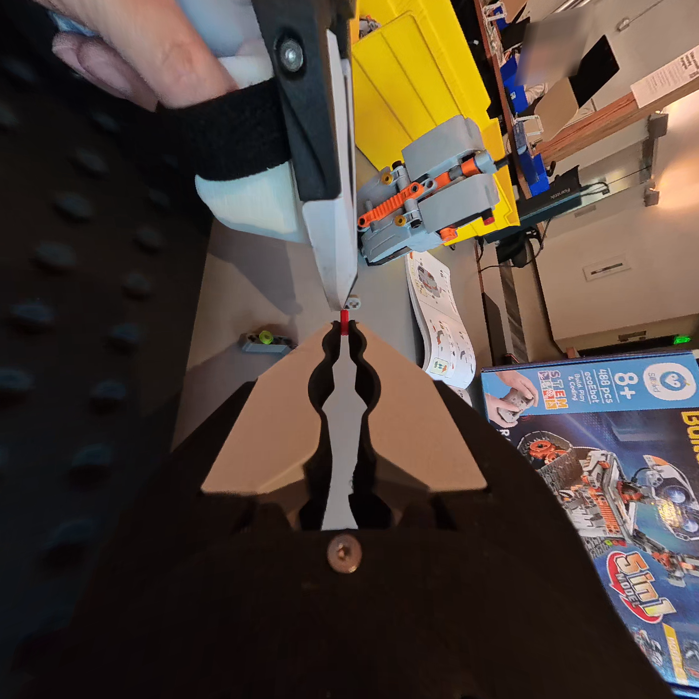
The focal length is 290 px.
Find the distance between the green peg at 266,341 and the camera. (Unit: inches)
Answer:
6.5
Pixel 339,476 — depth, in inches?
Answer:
7.9
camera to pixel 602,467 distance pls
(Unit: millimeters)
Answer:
329
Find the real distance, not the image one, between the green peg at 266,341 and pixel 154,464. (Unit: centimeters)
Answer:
7.8
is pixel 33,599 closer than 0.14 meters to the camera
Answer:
Yes.
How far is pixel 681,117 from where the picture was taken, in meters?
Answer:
4.425
